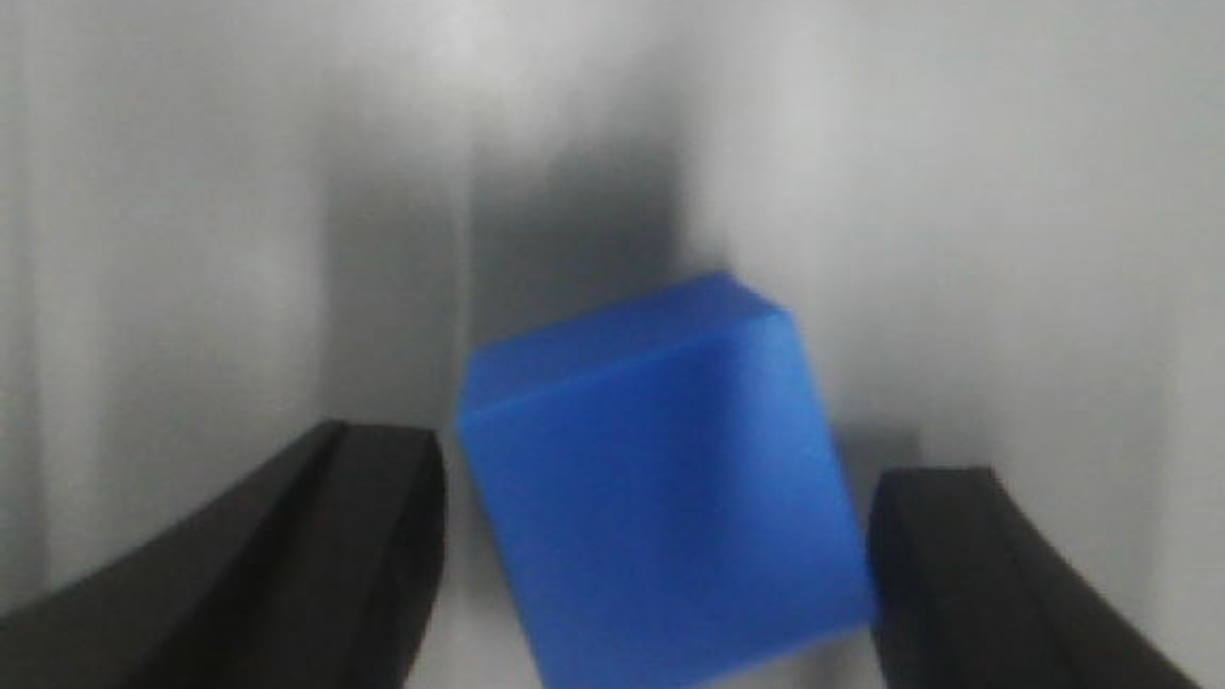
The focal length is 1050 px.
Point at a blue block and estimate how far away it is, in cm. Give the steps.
Pixel: (649, 443)
Edge pixels: (501, 549), (829, 438)
Size in pixels = √((829 - 501)² + (549 - 438)²) = 346 px
Real size ≈ 3.3 cm
Distance = focal length × real size / size in pixels = 1050 × 3.3 / 346 = 10.0 cm
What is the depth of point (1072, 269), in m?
0.155
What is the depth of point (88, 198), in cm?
13.4
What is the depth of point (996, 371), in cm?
15.6
